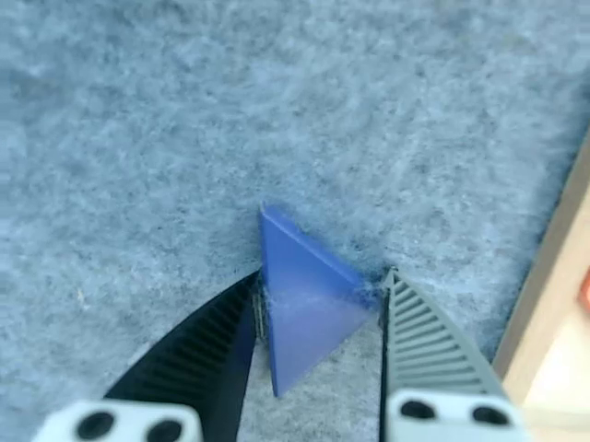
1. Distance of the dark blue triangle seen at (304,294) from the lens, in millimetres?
114
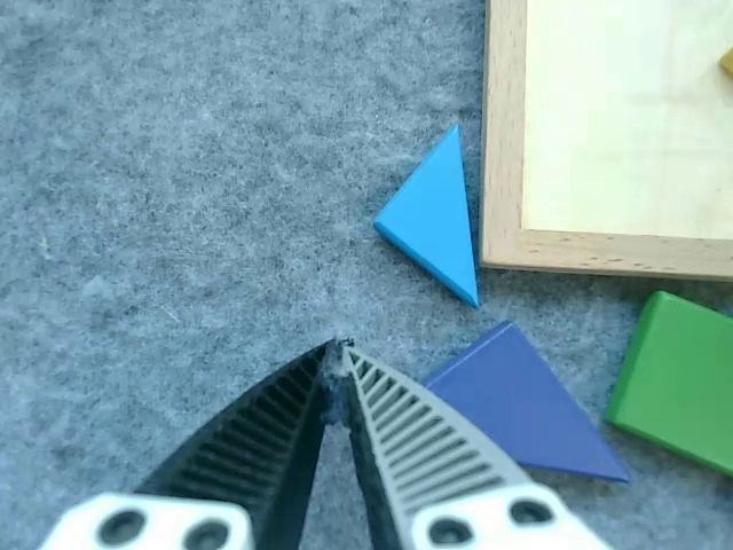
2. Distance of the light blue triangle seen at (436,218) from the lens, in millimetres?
127
